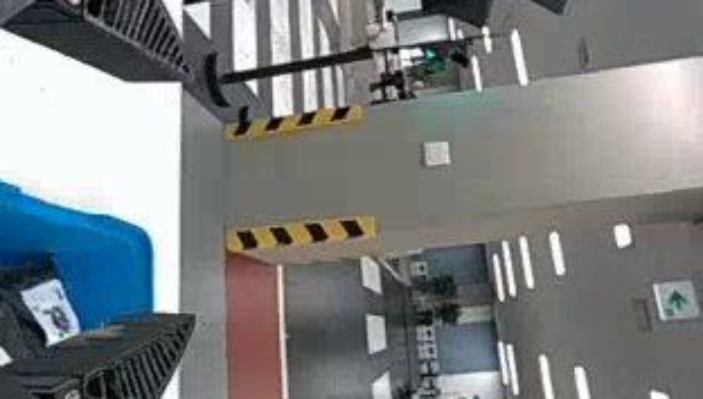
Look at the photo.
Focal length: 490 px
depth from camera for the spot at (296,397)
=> 3565 mm.
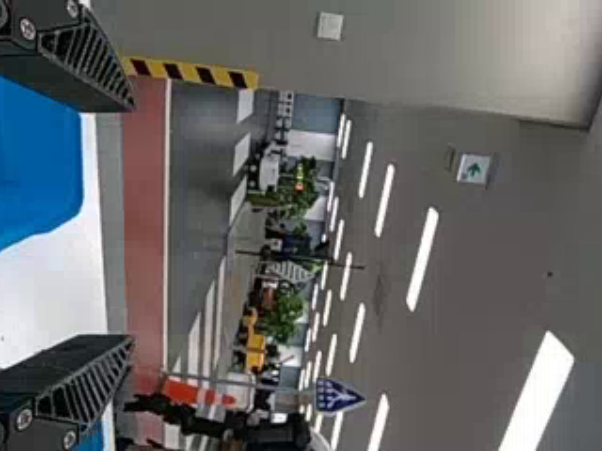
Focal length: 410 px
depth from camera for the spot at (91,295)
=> 683 mm.
